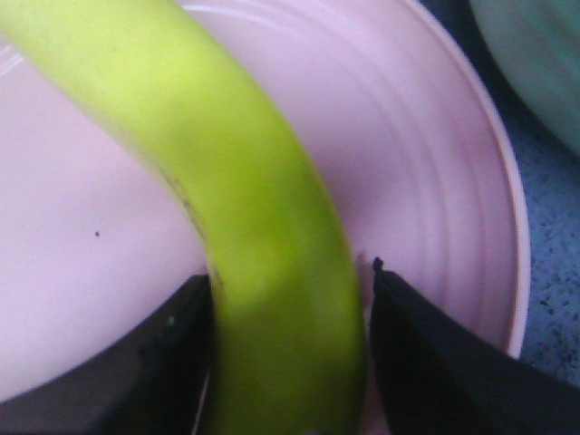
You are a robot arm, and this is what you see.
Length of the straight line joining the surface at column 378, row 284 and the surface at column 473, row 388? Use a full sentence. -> The 3D distance between the surface at column 378, row 284 and the surface at column 473, row 388 comes to 4.5 cm.
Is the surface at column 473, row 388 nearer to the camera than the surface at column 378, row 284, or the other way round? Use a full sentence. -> For the surface at column 378, row 284 versus the surface at column 473, row 388, closer to the camera is the surface at column 473, row 388.
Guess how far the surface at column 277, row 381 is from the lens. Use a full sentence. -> The estimated depth of the surface at column 277, row 381 from the camera is 10.1 cm.
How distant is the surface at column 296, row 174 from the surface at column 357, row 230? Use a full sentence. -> The distance separating the surface at column 357, row 230 and the surface at column 296, row 174 is roughly 3.3 cm.
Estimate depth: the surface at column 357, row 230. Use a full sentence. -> The surface at column 357, row 230 sits 13.2 cm from the camera.
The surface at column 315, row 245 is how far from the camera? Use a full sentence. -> The distance between the camera and the surface at column 315, row 245 comes out to 10.7 cm.
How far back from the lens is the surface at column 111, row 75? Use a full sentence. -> The surface at column 111, row 75 is at a depth of 10.5 cm.
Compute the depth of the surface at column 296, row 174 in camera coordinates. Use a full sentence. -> The surface at column 296, row 174 sits 11.1 cm from the camera.
